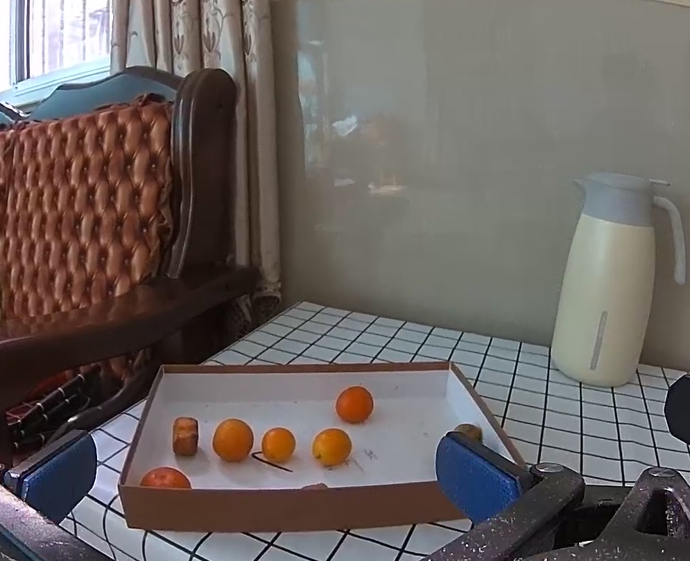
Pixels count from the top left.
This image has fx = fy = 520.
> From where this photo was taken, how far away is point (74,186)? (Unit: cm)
It's roughly 83.3 cm from the lens.
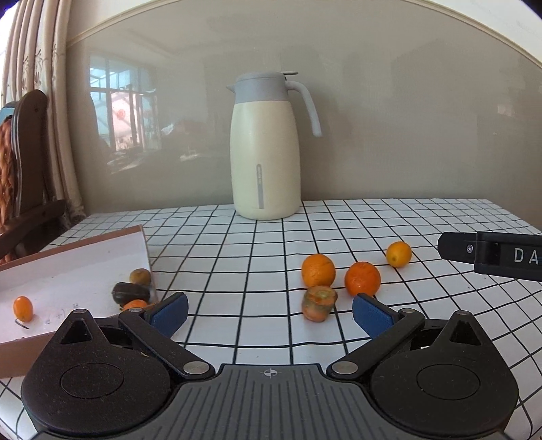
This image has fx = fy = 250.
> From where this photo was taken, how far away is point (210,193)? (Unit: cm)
It's roughly 58.6 cm from the lens.
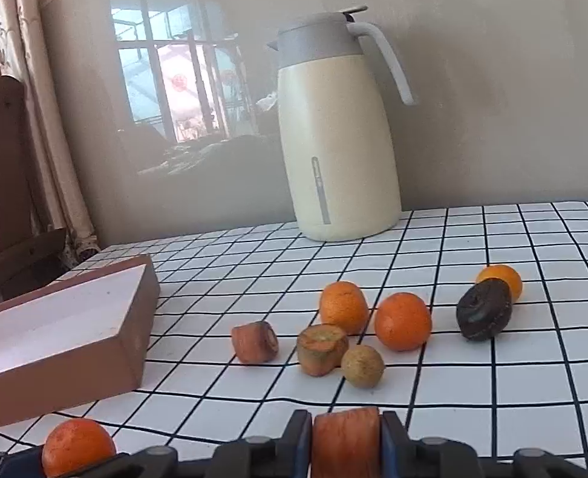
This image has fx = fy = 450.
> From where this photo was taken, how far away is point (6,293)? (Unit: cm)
It's roughly 67.4 cm from the lens.
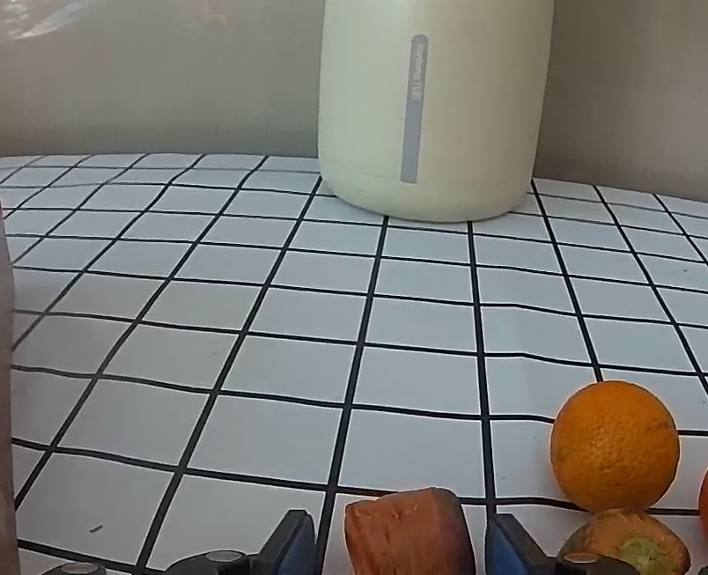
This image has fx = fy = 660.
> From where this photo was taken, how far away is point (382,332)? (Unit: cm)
It's roughly 26.4 cm from the lens.
